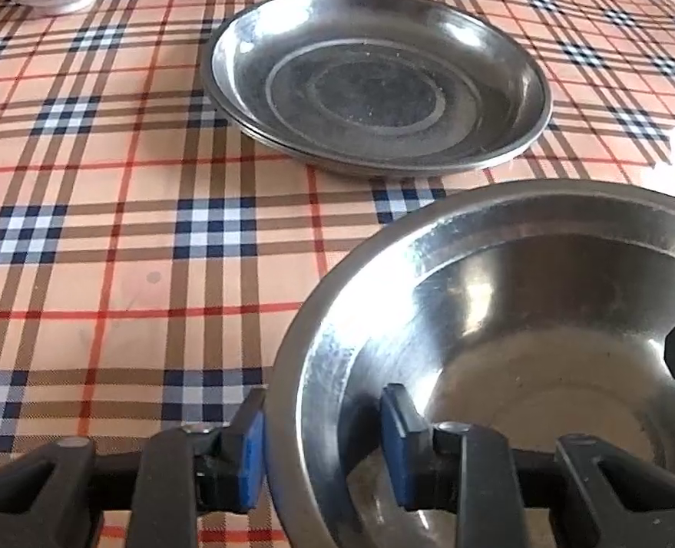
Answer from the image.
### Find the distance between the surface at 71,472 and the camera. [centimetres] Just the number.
8.1

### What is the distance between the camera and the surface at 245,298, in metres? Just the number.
0.256

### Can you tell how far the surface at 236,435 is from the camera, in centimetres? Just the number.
11.5

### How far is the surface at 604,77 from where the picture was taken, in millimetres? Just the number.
428

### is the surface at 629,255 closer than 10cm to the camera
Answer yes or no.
no

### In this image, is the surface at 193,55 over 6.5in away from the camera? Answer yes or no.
yes

